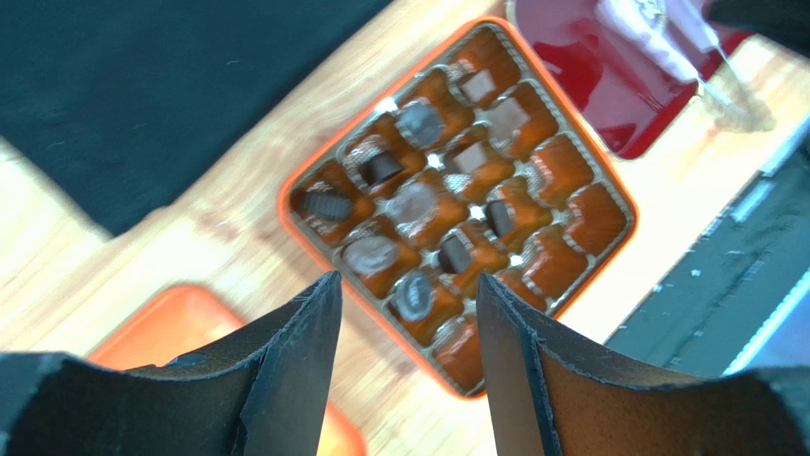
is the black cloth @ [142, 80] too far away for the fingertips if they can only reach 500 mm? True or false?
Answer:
False.
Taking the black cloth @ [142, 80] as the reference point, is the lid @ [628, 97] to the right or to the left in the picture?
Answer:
Right.
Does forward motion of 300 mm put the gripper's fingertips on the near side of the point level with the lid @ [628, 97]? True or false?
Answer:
False.
